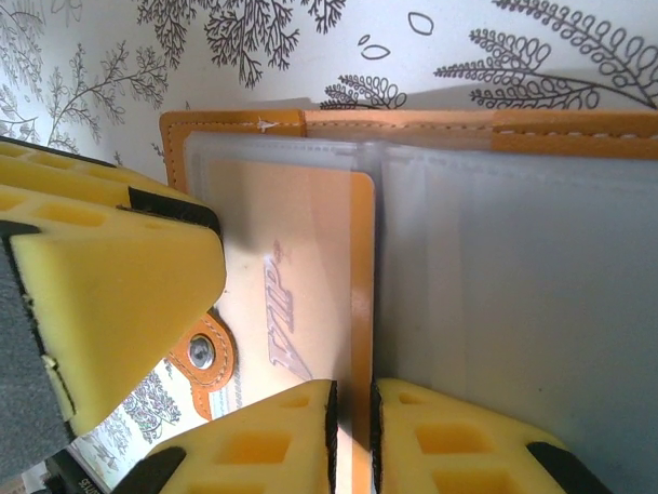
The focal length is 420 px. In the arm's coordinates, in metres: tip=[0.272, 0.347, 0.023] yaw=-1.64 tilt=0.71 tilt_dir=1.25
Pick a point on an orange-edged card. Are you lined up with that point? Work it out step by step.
Orange-edged card: at (292, 248)
Going straight down, the gripper lands at: (354, 397)
Gap right in the image ~ -0.016 m
Gap up in the image ~ 0.031 m
Image right, in the arm's axes = (cos(yaw), sin(yaw)) = (cos(-1.64), sin(-1.64)) = (-0.069, -0.998)
Image up, in the arm's axes = (-sin(yaw), cos(yaw)) = (0.998, -0.069)
Move = gap right * image right + gap up * image up = -0.016 * (-0.069, -0.998) + 0.031 * (0.998, -0.069) = (0.032, 0.014) m
New position = tip + move = (0.272, 0.347) + (0.032, 0.014) = (0.304, 0.361) m
Distance to move = sqrt(0.032**2 + 0.014**2) = 0.035 m
Lined up (within 0.02 m)? 0.035 >= 0.02, so no
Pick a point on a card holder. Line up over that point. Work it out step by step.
Card holder: at (454, 122)
Going straight down, the gripper lands at: (354, 397)
Gap right in the image ~ 0.019 m
Gap up in the image ~ 0.058 m
Image right, in the arm's axes = (cos(yaw), sin(yaw)) = (cos(-1.64), sin(-1.64)) = (-0.069, -0.998)
Image up, in the arm's axes = (-sin(yaw), cos(yaw)) = (0.998, -0.069)
Move = gap right * image right + gap up * image up = 0.019 * (-0.069, -0.998) + 0.058 * (0.998, -0.069) = (0.057, -0.023) m
New position = tip + move = (0.272, 0.347) + (0.057, -0.023) = (0.329, 0.324) m
Distance to move = sqrt(0.057**2 + (-0.023)**2) = 0.061 m
Lined up to begin with (within 0.02 m)? 0.061 >= 0.02, so no
